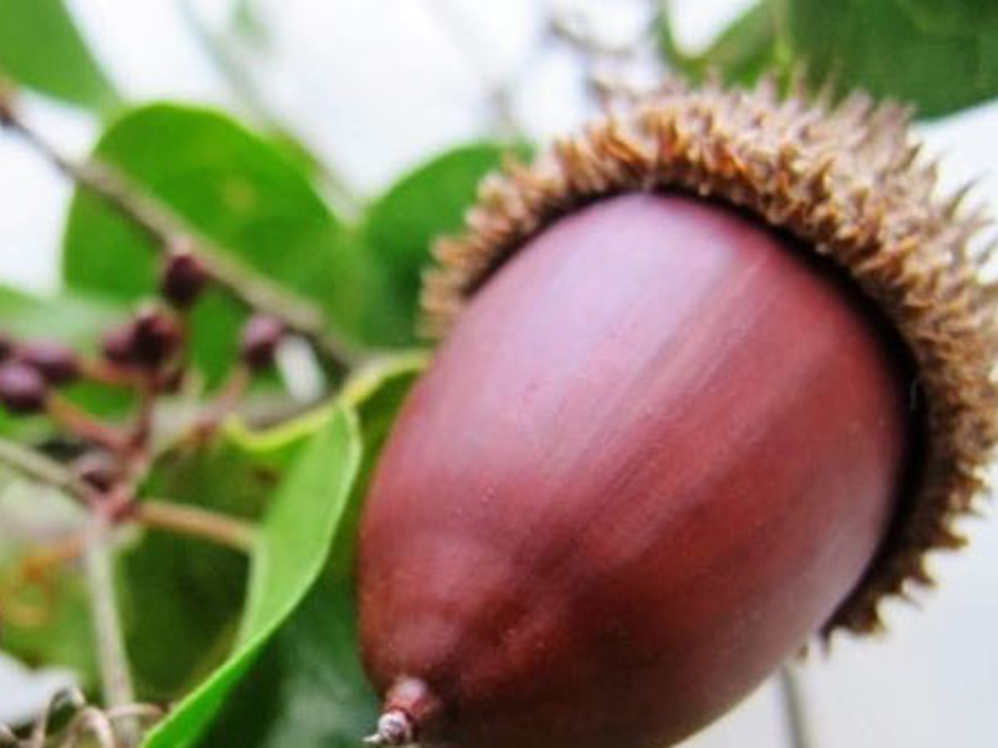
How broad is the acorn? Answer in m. 0.021
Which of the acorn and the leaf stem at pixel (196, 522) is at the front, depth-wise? acorn
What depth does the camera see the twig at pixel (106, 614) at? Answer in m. 0.107
